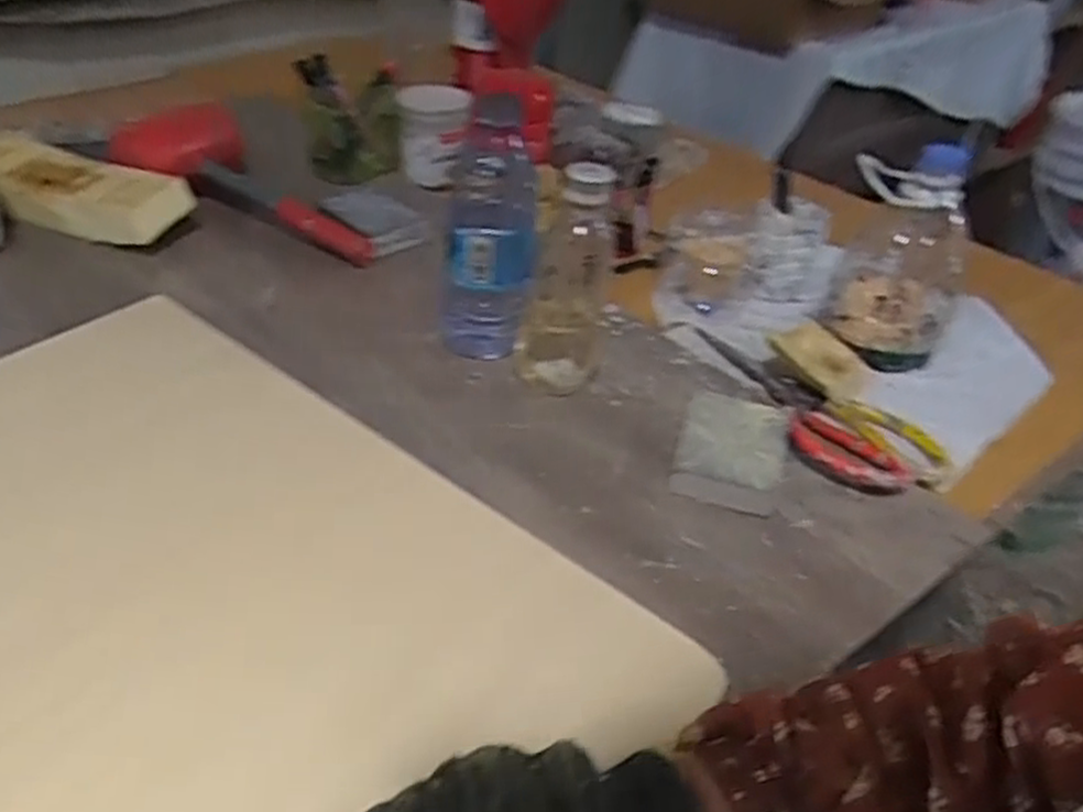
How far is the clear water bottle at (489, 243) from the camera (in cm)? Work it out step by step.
Edge pixels: (497, 93), (485, 359)
True size ≈ 20.6 cm
Apparent size = √((497 − 485)² + (359 − 93)²) = 266 px
Focal length ≈ 810 px
Depth = focal length × true size ÷ apparent size = 810 × 20.6 ÷ 266 = 62.7 cm
